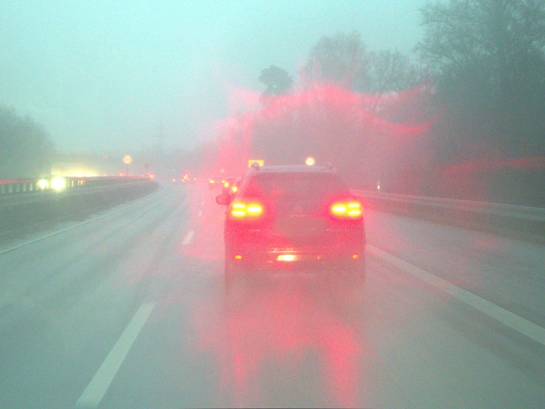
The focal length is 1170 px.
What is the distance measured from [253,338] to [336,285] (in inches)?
45.4

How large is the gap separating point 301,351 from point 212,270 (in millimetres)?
1407

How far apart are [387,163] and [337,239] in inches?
41.3

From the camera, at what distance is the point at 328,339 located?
1360 cm

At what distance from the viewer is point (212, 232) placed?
13.7 meters

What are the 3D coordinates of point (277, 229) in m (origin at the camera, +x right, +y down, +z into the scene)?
(0.06, 0.30, 13.76)

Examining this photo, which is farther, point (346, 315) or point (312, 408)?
point (346, 315)

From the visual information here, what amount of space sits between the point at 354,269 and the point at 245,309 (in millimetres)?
1372

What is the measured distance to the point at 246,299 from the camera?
13617 mm

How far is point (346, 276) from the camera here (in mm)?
13742

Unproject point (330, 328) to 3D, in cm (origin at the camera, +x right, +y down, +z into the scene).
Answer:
(66, 141, 1340)

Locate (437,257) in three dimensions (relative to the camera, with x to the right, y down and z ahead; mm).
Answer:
(1932, 611, 13657)

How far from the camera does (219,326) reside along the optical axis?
13.6 metres

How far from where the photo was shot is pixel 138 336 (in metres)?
11.0

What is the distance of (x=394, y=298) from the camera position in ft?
45.0

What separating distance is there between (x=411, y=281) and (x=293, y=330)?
1.49 meters

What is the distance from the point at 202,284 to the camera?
13.7 metres

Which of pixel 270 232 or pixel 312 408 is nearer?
pixel 312 408

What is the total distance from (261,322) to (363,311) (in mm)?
1201

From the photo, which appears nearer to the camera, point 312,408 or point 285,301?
point 312,408

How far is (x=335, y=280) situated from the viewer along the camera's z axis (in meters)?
13.6
